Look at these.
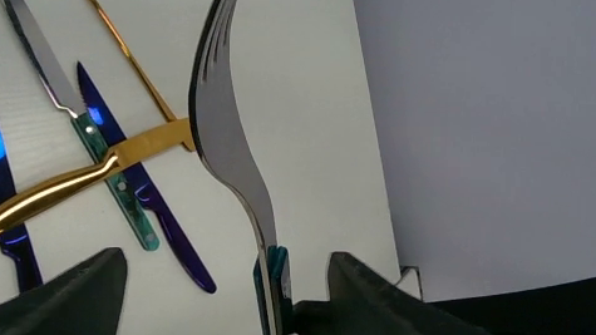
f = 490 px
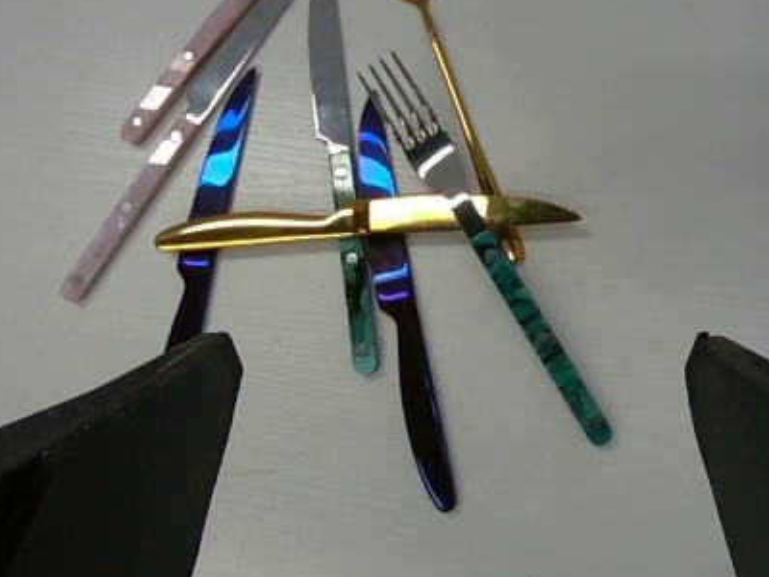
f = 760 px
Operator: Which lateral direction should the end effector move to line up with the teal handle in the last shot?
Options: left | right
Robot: right
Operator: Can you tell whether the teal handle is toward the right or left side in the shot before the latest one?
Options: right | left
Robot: left
